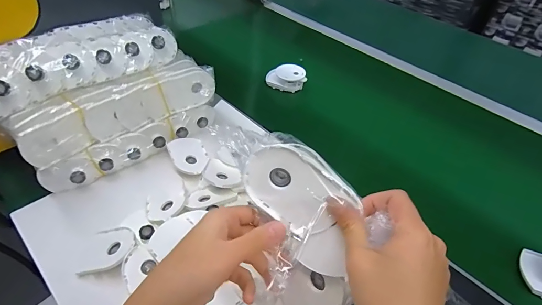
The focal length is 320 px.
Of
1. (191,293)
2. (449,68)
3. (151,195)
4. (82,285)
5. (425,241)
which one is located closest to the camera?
(425,241)

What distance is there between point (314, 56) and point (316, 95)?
16.4 cm

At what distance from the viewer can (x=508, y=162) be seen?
1.12 m

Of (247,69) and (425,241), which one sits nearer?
(425,241)

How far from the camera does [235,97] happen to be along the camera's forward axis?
119.6 centimetres

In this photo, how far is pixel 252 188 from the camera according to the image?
26.8cm

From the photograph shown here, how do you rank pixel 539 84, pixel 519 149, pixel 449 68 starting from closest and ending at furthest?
pixel 519 149, pixel 539 84, pixel 449 68

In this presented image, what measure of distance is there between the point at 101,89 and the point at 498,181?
126.9 centimetres

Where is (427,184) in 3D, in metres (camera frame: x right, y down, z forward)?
(0.637, 0.129, 1.312)

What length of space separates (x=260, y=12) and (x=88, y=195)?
0.86 meters

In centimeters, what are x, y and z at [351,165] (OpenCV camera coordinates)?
(35.2, 5.6, 139.9)

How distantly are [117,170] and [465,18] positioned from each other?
216.9cm

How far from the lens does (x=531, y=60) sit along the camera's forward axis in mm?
1841

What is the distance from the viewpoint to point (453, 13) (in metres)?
1.94

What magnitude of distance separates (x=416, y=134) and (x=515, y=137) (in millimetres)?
316

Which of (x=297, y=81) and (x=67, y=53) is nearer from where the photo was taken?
(x=67, y=53)

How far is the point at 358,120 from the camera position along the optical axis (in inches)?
52.79

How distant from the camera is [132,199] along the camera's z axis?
0.47 m

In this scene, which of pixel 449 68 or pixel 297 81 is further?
pixel 449 68

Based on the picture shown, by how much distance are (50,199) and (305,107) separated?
105.4 cm

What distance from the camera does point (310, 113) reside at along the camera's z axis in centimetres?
138.6

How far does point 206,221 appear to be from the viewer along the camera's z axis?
0.836ft

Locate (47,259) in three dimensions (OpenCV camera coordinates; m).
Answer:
(-0.280, 0.133, 0.403)
